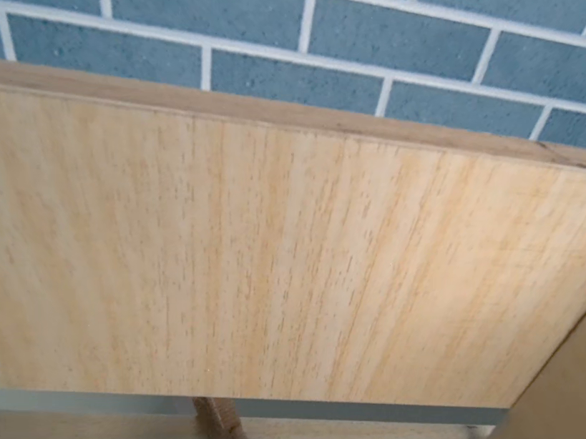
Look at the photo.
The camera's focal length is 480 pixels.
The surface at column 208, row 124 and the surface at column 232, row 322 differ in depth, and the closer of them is the surface at column 208, row 124.
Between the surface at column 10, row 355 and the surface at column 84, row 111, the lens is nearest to the surface at column 84, row 111.
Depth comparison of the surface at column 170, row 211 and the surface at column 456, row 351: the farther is the surface at column 456, row 351.
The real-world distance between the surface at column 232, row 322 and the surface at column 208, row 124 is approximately 5.8 cm.
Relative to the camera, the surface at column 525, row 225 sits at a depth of 12.2 cm.
